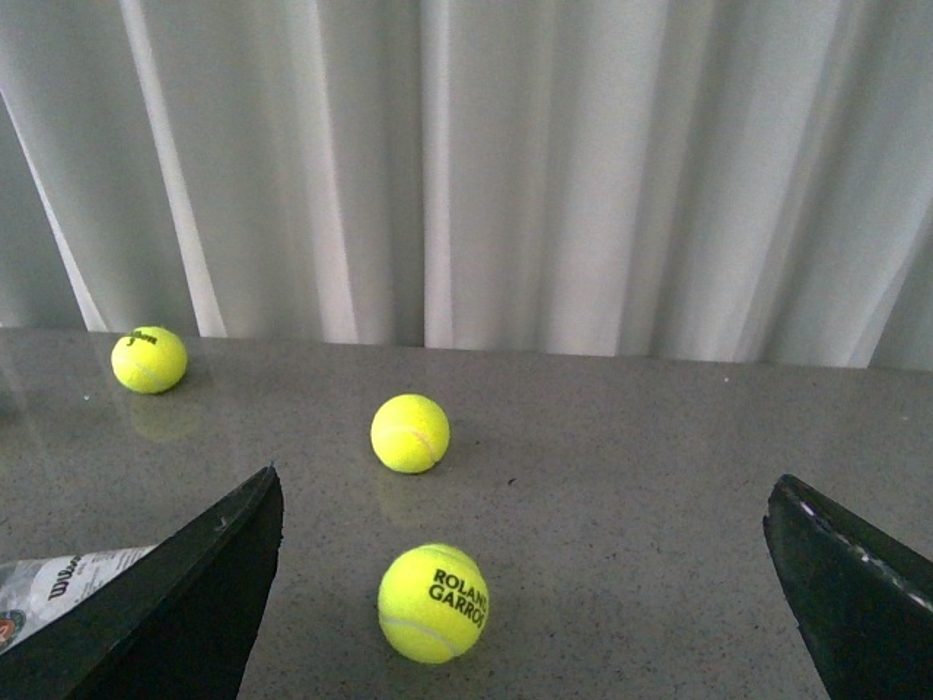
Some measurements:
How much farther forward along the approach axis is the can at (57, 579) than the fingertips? 146 mm
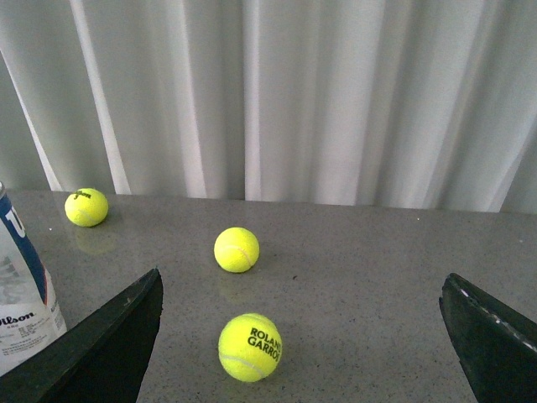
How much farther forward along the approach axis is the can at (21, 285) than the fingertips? 137 mm
